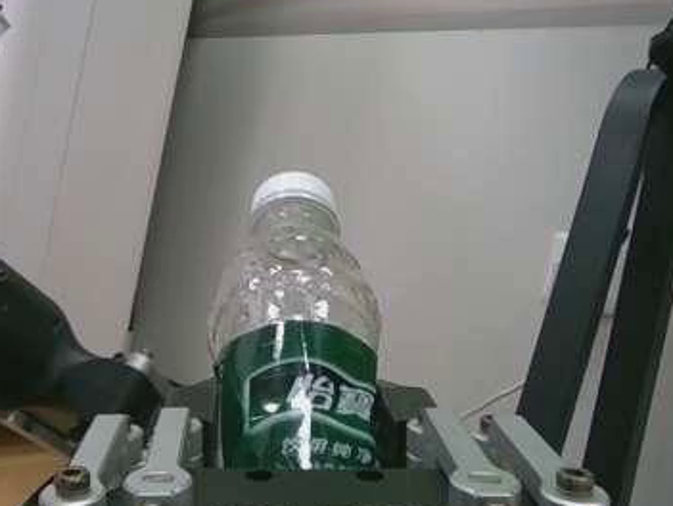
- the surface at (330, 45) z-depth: 118.6 cm.
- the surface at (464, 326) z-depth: 100.7 cm.
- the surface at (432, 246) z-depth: 104.7 cm.
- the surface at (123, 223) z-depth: 105.4 cm.
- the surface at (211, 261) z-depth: 130.7 cm.
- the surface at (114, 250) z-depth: 105.0 cm.
